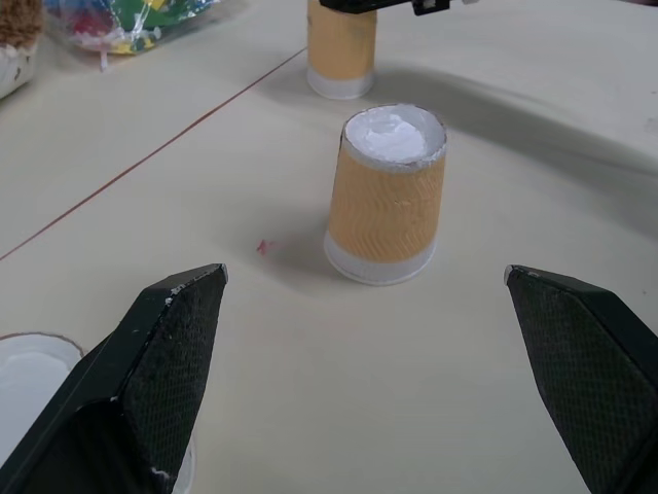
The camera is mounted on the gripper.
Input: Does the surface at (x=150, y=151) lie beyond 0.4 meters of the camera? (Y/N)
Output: N
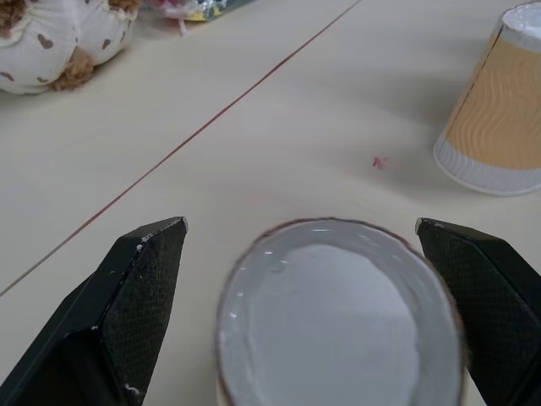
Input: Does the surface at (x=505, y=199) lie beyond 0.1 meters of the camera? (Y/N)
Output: Y
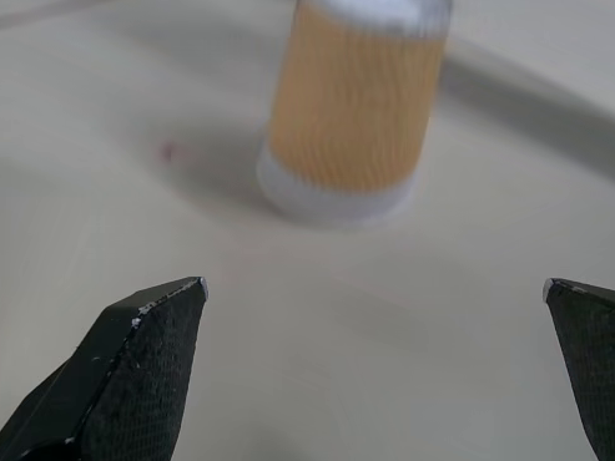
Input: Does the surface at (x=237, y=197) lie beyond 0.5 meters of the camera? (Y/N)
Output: N
